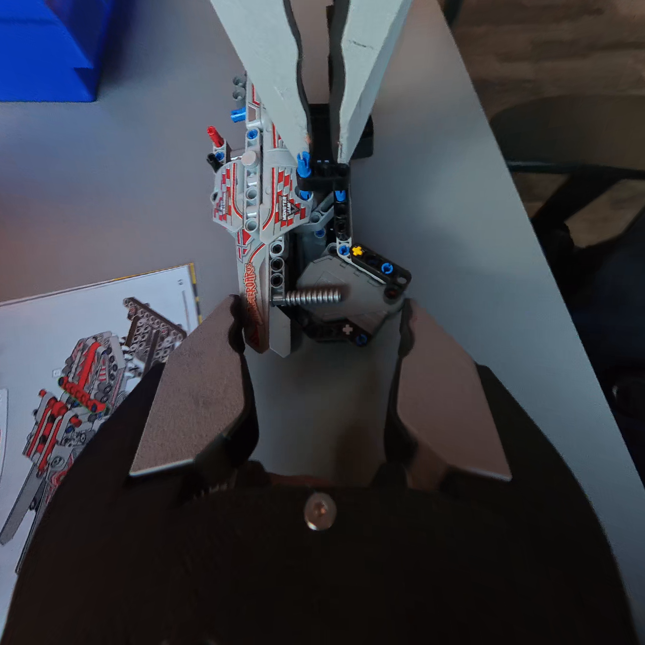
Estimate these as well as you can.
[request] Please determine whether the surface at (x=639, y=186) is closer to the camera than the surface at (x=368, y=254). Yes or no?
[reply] no
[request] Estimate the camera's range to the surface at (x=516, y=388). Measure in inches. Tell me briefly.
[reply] The surface at (x=516, y=388) is at a depth of 6.6 in.
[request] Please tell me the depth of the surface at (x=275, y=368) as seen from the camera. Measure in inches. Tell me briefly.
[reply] The surface at (x=275, y=368) is at a depth of 6.4 in.
